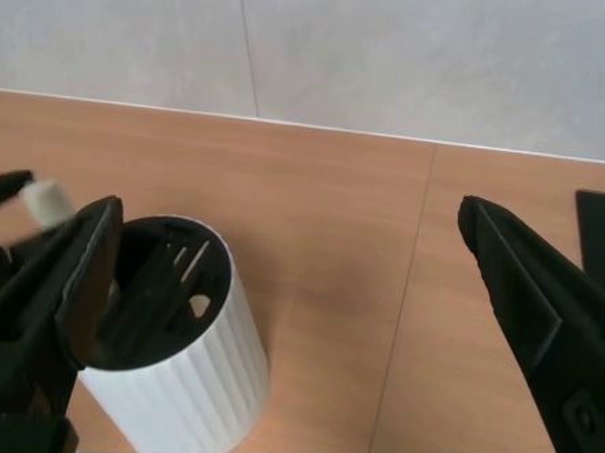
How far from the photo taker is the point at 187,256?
0.375 m

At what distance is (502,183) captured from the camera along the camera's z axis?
0.713m

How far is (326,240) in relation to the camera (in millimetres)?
650

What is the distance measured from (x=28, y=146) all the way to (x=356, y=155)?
65.7 cm

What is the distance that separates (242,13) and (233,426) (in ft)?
1.963

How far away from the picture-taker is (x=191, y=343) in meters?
0.310

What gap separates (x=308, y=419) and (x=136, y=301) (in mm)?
235

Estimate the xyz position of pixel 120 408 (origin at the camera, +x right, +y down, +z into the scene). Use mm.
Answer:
(-136, 136, 325)

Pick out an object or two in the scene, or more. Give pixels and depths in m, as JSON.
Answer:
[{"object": "holder", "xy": [194, 357], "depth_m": 0.314}]

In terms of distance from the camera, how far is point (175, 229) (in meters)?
0.395

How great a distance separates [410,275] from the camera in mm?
598

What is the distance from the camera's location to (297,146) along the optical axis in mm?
818

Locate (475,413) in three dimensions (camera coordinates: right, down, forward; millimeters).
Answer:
(172, 189, 471)

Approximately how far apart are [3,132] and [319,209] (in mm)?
715

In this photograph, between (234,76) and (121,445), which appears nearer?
(121,445)

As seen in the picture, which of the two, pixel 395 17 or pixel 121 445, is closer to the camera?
pixel 121 445

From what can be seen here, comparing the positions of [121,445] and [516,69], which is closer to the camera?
[121,445]

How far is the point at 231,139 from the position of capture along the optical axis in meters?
0.849
